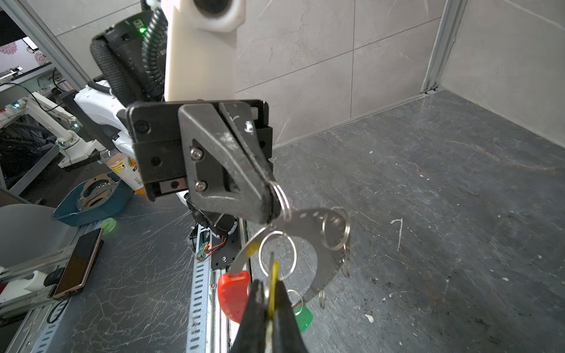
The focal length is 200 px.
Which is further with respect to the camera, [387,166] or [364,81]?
[364,81]

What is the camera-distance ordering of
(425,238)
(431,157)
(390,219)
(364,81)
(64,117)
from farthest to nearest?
(64,117)
(364,81)
(431,157)
(390,219)
(425,238)

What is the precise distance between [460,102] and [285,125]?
1.727ft

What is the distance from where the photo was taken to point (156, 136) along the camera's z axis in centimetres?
12.1

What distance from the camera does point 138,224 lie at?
1.974ft

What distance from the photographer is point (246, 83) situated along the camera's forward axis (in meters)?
0.611

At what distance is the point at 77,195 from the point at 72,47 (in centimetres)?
48.7

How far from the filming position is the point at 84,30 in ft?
1.529

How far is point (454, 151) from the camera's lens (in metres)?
0.482

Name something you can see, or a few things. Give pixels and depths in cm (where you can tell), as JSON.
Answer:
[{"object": "yellow-headed metal key", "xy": [274, 272], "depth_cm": 9.1}, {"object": "small wire ring", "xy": [282, 199]}, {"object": "large thin grey hole-dotted keyring", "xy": [308, 226]}, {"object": "green-headed key", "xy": [303, 314], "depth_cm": 6.9}]

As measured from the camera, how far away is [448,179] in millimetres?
440

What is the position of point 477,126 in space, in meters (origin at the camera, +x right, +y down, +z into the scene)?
(0.539, -0.124, 0.514)

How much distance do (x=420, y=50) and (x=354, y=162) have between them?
0.438m

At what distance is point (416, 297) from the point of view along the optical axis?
1.065ft

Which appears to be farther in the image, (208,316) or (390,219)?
(390,219)

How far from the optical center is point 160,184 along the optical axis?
0.143m

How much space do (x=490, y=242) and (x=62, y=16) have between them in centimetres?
96.5

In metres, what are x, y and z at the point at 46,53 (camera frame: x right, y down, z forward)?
(-0.519, -0.271, 0.459)
